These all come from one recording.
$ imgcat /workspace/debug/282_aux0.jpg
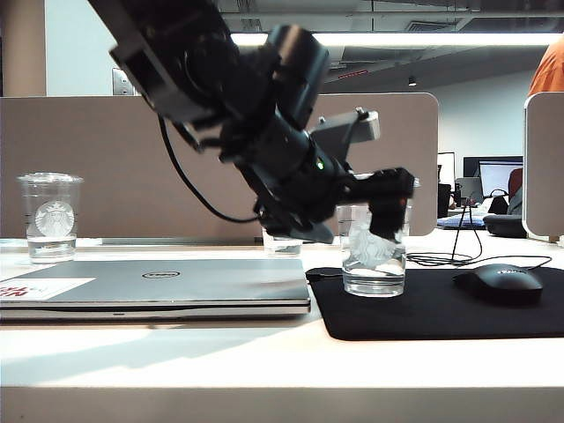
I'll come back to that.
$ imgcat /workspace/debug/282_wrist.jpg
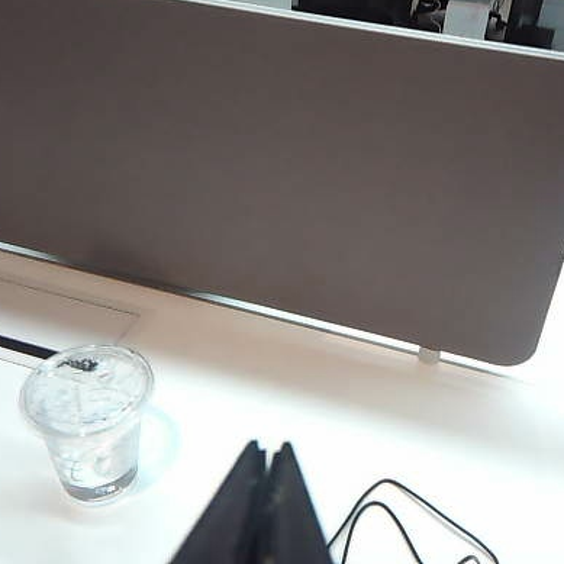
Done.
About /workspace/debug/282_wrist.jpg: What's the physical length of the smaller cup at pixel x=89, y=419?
12.3 cm
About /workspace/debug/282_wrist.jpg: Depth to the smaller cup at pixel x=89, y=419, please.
48.4 cm
